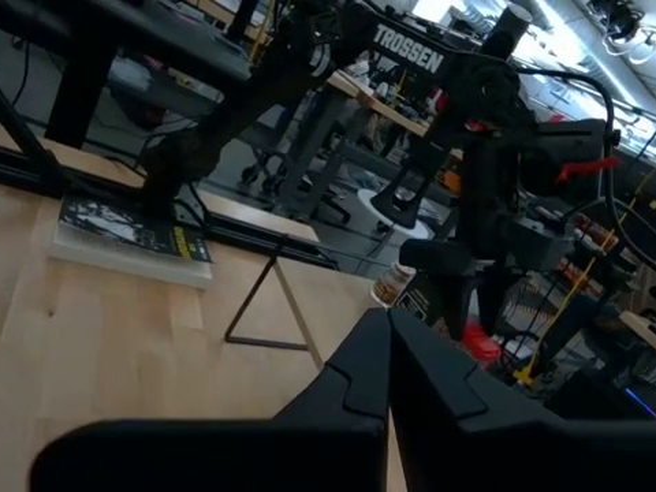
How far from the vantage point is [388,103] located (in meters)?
2.817

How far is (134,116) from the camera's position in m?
2.974

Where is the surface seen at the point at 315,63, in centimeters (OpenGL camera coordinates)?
(-1.6, 22.6, -55.3)

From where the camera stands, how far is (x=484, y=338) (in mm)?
477

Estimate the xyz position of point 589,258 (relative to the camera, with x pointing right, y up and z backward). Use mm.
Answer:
(1548, -76, -2564)

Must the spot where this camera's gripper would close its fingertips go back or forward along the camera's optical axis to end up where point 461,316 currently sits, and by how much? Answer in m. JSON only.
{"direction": "forward", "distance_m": 0.353}

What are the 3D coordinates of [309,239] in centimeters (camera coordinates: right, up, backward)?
(-3.9, 1.4, -98.2)

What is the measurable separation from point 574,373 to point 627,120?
14.889 ft

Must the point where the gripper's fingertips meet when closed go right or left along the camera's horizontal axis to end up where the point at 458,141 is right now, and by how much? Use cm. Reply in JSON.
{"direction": "right", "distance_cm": 12.3}

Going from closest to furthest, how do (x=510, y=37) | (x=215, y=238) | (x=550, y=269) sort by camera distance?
(x=550, y=269) → (x=215, y=238) → (x=510, y=37)

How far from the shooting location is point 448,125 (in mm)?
468

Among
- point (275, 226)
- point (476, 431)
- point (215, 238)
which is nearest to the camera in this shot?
point (476, 431)

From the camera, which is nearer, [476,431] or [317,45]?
[476,431]

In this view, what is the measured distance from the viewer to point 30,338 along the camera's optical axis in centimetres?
46.9

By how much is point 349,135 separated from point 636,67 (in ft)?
14.407

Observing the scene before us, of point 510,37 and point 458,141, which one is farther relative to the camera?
point 510,37

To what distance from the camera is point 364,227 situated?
361.7cm

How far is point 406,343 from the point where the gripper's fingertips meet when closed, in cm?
2.6

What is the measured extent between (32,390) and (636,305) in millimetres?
2778

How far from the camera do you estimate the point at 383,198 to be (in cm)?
206.8

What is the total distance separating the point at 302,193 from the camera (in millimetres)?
2972

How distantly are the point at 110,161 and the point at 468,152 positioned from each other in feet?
2.235

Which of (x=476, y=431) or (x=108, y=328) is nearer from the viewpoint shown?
(x=476, y=431)

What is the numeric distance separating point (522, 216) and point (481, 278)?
0.085 meters

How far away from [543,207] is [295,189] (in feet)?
8.376

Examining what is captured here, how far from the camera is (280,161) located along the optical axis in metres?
3.384

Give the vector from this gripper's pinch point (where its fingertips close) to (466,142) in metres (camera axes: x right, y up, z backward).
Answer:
(0.129, 0.125, -0.345)
